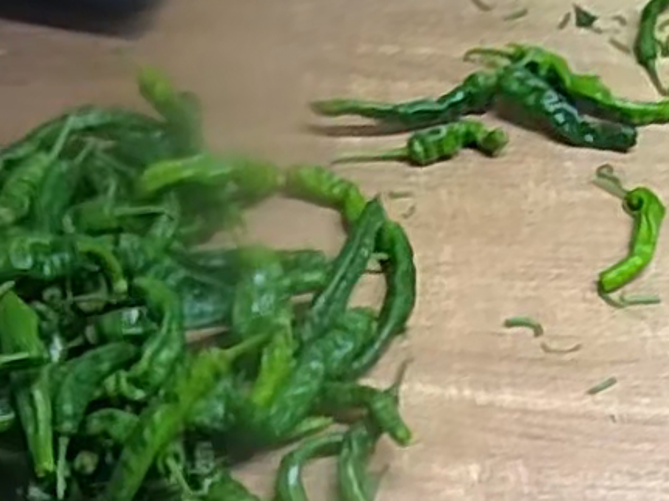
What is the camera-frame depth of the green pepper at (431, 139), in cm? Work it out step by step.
Opposite edges: (336, 160), (507, 136)
Real size parallel to the image plane: about 13.7 cm
Size in pixels = sqrt((507 - 336)^2 + (160 - 136)^2) = 173 px
Focal length: about 1000 px
Distance from the camera = focal length * real size / size in pixels = 1000 * 13.7 / 173 = 79.2 cm
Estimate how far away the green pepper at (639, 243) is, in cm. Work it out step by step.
Opposite edges: (644, 186), (609, 295)
Real size parallel to the image plane: about 8.4 cm
Size in pixels = sqrt((644 - 609)^2 + (295 - 186)^2) = 114 px
Distance from the camera = focal length * real size / size in pixels = 1000 * 8.4 / 114 = 73.7 cm
